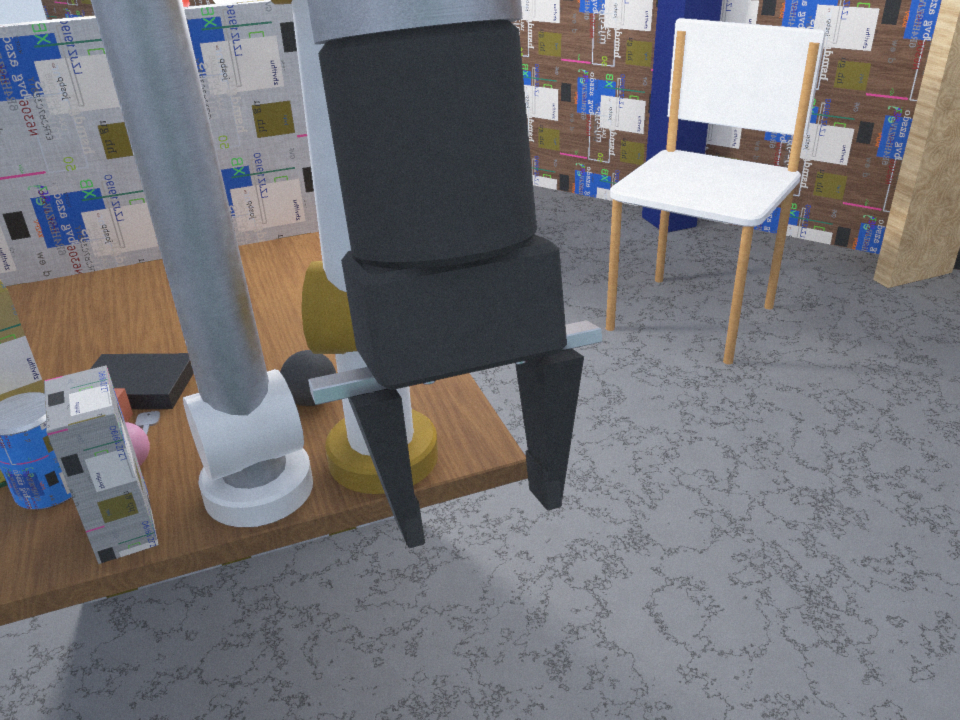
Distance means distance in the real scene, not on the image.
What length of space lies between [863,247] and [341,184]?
310.9 cm

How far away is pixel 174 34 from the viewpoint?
0.676 m

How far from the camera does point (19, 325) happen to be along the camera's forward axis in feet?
3.179

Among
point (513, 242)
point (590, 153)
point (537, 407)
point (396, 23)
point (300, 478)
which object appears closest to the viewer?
point (396, 23)

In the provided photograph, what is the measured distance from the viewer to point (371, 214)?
26.8 centimetres

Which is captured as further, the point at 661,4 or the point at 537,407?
the point at 661,4

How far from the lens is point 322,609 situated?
171.0 cm

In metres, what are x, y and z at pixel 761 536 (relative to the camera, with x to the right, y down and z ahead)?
(0.622, 0.390, 1.841)

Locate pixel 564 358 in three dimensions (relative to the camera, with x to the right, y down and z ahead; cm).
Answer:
(3.1, -0.1, 31.0)

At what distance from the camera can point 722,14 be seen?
291.0 cm

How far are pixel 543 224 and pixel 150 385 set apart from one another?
7.956 feet

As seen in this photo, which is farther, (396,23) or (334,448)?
(334,448)

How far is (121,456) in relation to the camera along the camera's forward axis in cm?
78.9

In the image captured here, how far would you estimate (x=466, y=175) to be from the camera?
0.259 meters

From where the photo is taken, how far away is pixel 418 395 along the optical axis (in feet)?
3.499

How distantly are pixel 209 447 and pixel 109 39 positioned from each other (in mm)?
373

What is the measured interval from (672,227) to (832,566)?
1.727m
